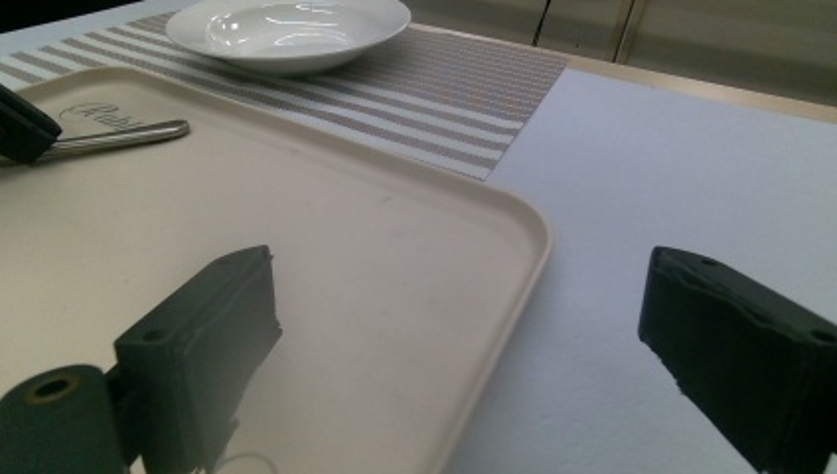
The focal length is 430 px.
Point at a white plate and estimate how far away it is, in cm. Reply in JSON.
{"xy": [281, 36], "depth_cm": 42.0}
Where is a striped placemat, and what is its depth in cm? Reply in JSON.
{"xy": [437, 95], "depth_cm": 33.7}
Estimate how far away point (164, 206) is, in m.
0.228
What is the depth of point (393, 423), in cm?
14.7
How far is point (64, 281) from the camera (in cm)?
18.9
